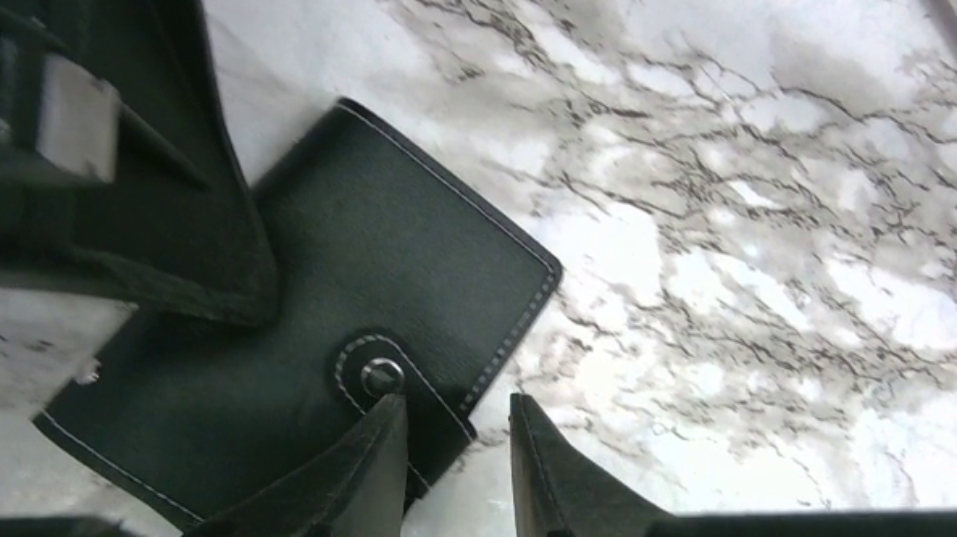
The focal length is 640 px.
Q: In gripper-forward terms, how far away is the black cover at pixel <404, 268> from the tips? Tell me briefly.
A: Still 3.2 cm.
Q: Is the black cover at pixel <404, 268> rightward of where the gripper currently is? Write 1 for yes and 0 for no.
A: 0
